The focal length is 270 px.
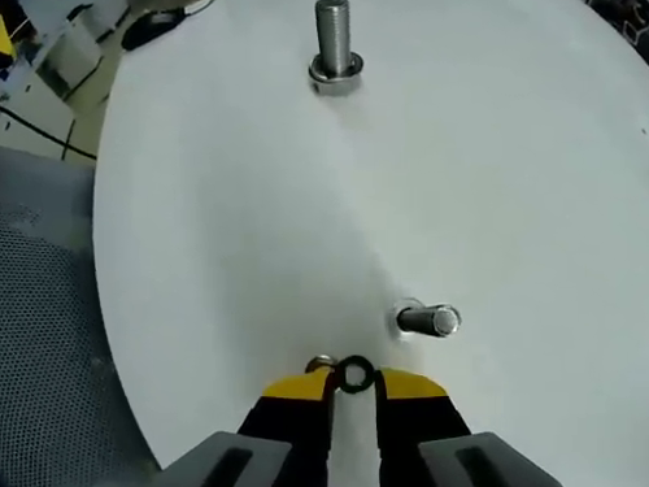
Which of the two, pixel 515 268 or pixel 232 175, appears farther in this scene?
pixel 232 175

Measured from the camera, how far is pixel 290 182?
0.498 feet

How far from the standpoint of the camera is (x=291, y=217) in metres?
0.146

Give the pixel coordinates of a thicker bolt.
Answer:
(335, 37)

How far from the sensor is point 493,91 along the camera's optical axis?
0.523 feet

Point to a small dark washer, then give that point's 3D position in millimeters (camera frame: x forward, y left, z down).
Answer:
(356,373), at (121, -15, 62)

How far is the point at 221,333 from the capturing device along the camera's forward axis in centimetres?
13.3

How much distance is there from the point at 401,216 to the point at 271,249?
0.070 meters

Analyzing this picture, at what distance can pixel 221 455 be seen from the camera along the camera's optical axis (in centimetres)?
4.8

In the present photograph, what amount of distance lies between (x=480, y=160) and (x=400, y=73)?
0.089 meters

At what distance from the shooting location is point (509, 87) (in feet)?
0.525

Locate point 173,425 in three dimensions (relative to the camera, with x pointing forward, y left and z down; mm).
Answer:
(120, 94, 108)

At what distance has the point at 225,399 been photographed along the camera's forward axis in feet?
0.403

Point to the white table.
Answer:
(532,173)

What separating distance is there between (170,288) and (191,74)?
0.193 meters

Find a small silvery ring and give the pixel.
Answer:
(319, 362)

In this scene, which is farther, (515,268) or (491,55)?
(491,55)

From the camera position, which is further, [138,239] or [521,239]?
[138,239]

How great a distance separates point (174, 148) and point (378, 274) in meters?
0.166

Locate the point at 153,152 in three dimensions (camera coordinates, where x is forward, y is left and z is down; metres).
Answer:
(0.174, 0.133, -0.070)

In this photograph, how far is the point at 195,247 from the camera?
148 mm

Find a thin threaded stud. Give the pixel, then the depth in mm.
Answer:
(428,321), 73 mm
